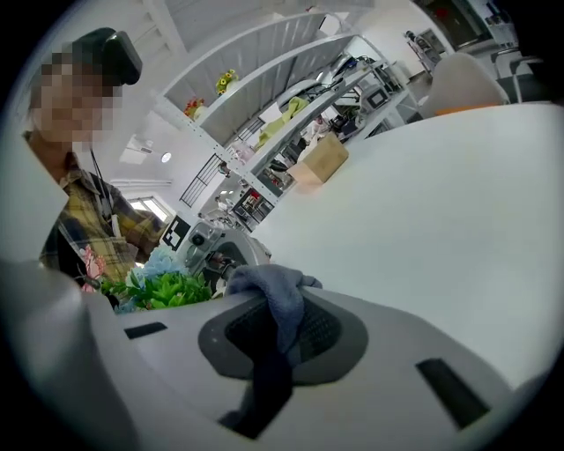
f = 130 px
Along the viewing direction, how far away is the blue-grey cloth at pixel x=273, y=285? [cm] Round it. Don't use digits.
eight centimetres
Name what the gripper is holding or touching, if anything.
a blue-grey cloth
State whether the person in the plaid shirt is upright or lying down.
The person is upright.
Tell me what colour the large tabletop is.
The large tabletop is white.
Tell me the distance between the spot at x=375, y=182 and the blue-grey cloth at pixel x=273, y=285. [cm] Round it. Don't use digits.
twenty centimetres
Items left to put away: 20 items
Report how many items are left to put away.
20 items
